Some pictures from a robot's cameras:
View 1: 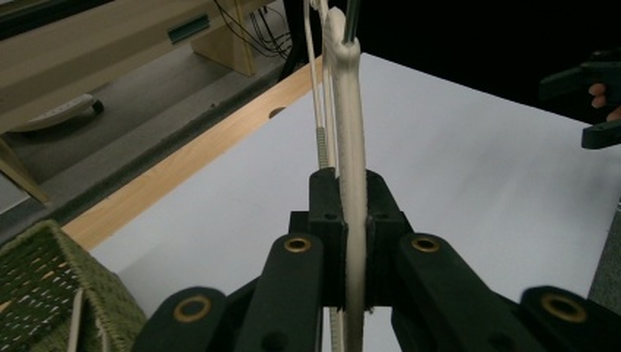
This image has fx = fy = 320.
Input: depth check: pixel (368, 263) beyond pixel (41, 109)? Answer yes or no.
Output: no
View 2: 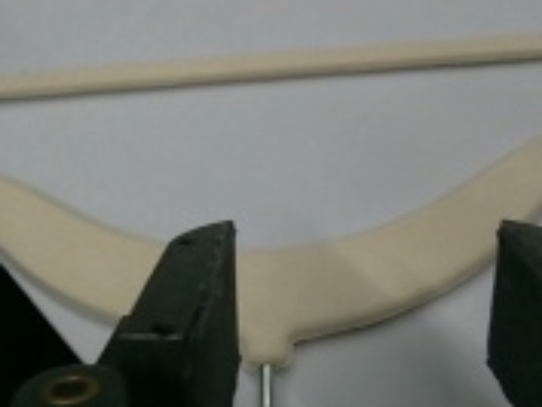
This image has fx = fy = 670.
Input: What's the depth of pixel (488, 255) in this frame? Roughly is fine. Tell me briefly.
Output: Somewhere near 13 centimetres.
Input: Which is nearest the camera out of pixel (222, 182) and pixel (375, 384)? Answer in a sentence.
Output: Pixel (375, 384) is nearer.
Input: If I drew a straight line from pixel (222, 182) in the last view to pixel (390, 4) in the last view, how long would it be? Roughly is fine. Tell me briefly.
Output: Around 6 centimetres.
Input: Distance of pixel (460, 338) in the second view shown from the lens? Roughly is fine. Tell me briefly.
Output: Estimated at 12 centimetres.
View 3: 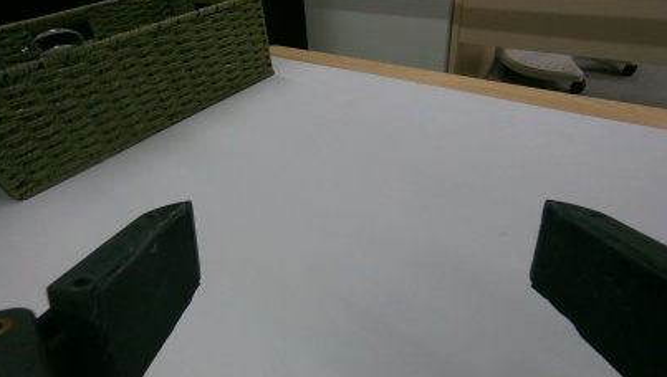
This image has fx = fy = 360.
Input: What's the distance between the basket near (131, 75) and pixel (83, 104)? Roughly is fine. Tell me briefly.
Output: About 6 centimetres, straight-line.
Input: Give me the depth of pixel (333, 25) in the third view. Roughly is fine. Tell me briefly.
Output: About 171 centimetres from the camera.
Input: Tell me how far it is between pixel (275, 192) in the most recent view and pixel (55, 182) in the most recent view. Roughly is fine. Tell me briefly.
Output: Estimated: 25 centimetres.
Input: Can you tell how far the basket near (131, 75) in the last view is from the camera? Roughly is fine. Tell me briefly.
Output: Roughly 41 centimetres.
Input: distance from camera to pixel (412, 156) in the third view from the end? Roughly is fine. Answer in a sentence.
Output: I'd estimate 48 centimetres.
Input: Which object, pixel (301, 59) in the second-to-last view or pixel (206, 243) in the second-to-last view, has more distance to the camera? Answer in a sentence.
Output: That would be pixel (301, 59) in the second-to-last view.
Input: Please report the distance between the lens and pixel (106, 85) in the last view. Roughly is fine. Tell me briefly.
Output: Looks like 39 centimetres.
